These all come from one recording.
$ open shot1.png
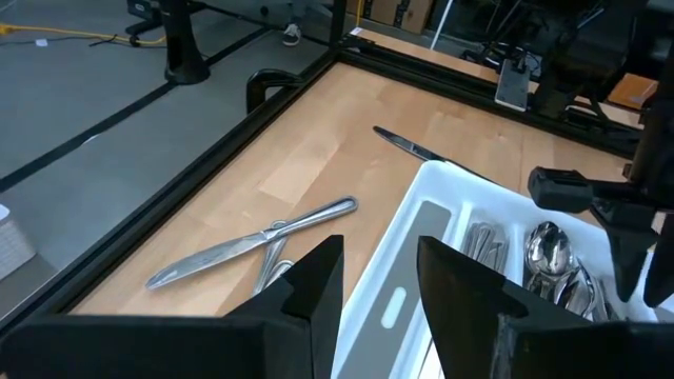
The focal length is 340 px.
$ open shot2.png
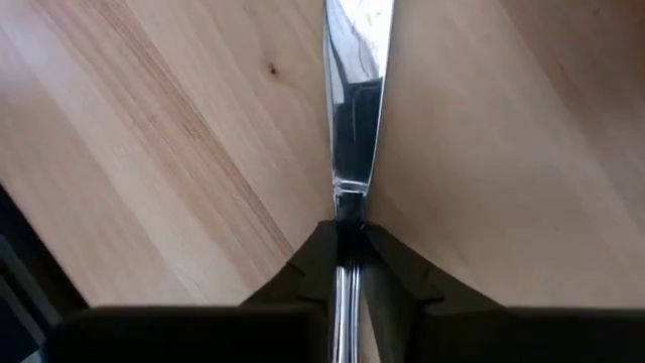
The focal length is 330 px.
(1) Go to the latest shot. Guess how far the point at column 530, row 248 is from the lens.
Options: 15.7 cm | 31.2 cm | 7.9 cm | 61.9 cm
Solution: 7.9 cm
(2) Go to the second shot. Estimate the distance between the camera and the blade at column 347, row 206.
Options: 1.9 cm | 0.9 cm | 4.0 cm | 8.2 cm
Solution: 8.2 cm
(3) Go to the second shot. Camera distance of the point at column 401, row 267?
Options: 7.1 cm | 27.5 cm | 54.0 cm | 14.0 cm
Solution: 7.1 cm
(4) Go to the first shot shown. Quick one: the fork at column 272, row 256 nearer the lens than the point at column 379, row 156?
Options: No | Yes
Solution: Yes
